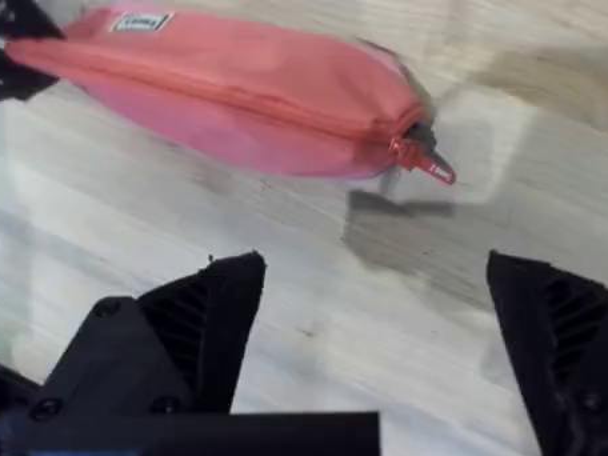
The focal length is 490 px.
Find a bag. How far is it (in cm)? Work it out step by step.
Location: (228, 87)
Edge pixels: (7, 50), (414, 125)
Span in pixels = sqrt((414 - 7)^2 + (125 - 50)^2) = 414 px
True span ≈ 21.9 cm
Distance from the camera = focal length * true span / span in pixels = 490 * 21.9 / 414 = 25.9 cm
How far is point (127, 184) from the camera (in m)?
0.376
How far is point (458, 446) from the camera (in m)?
0.364
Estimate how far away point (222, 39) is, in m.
0.275
